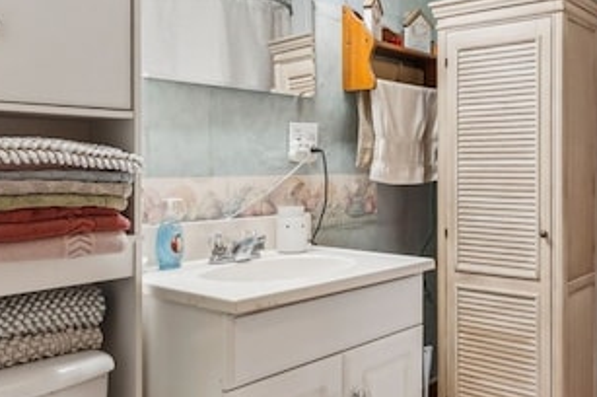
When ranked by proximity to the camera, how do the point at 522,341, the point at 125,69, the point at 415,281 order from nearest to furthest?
the point at 125,69, the point at 415,281, the point at 522,341

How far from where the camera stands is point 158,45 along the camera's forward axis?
1.70 metres

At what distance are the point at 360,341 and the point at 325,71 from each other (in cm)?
109

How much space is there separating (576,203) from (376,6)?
106 cm

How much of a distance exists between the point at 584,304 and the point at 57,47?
1840 mm

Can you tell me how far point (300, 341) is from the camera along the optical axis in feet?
4.54

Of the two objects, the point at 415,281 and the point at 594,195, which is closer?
the point at 415,281

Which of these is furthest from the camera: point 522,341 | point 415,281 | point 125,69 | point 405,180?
point 405,180

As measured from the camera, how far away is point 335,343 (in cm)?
146

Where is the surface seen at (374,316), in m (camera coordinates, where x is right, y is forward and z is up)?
(0.21, 1.56, -0.31)

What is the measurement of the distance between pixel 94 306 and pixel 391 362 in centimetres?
76

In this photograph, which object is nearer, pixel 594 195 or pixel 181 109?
pixel 181 109

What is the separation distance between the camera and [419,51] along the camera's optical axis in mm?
2405

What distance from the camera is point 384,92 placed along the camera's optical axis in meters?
2.26

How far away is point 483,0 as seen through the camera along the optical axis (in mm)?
2006

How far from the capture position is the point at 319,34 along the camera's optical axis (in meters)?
2.19

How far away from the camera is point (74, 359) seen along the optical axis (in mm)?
1289

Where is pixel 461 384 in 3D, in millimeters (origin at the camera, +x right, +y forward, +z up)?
(620, 2184, -696)

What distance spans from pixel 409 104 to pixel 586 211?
32.0 inches

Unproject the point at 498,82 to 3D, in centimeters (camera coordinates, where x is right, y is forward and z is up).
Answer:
(72, 201, 42)

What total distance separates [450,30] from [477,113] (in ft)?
1.12

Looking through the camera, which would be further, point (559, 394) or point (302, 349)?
point (559, 394)

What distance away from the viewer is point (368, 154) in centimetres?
229
